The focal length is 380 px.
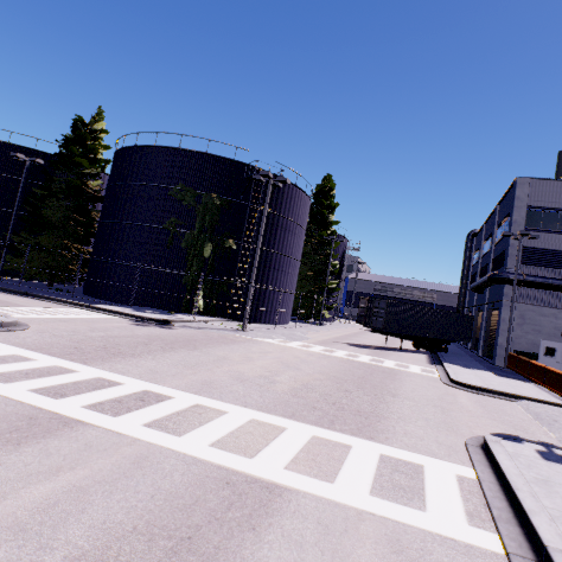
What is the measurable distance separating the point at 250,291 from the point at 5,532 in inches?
801

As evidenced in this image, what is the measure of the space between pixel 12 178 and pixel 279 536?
4261 centimetres

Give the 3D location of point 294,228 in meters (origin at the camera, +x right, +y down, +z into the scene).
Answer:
(1.32, -4.76, 33.60)

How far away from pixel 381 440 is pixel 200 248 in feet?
74.5

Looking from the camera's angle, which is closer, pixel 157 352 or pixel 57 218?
pixel 157 352

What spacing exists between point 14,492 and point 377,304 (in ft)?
83.6

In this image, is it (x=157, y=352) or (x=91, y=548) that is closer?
(x=91, y=548)

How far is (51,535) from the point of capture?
419cm

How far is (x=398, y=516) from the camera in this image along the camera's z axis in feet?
17.5

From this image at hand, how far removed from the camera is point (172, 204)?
2883 centimetres

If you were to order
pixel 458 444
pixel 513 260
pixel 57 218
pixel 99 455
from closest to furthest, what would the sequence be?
pixel 99 455 < pixel 458 444 < pixel 513 260 < pixel 57 218

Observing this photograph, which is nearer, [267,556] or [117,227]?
[267,556]

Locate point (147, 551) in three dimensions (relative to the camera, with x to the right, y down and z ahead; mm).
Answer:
(-1314, 2707, 4100)

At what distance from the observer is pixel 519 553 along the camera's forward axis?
4695mm

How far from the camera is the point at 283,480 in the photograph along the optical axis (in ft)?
19.5

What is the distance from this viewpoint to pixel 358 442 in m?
7.97

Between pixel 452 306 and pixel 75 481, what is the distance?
250 ft

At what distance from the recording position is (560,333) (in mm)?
26786

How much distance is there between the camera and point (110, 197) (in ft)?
104

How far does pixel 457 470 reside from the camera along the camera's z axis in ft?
23.8

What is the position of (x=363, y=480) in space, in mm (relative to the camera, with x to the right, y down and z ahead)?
(1372, 3250, 6275)

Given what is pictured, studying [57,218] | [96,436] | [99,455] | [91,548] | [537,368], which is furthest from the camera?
[57,218]

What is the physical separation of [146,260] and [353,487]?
84.7 feet
